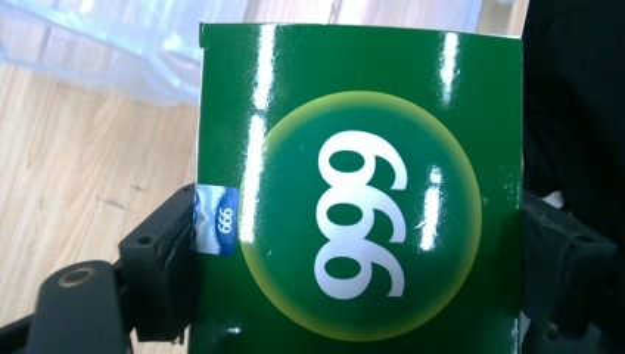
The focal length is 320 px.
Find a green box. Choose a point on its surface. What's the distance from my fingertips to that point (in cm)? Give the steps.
Where the fingertips would meet: pixel (339, 198), depth ≈ 11.4 cm
Green box: pixel (357, 244), depth ≈ 7.3 cm
Forward = object depth - fingertip depth = 7.3 - 11.4 = -4.1 cm
Right of the fingertips ≈ 0.1 cm
Down from the fingertips ≈ 0.8 cm
Total distance = sqrt(forward^2 + right^2 + down^2) = sqrt((-4.1)^2 + 0.1^2 + 0.8^2) = 4.2 cm
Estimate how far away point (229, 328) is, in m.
0.07
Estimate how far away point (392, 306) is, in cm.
7.3
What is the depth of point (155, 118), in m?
0.30
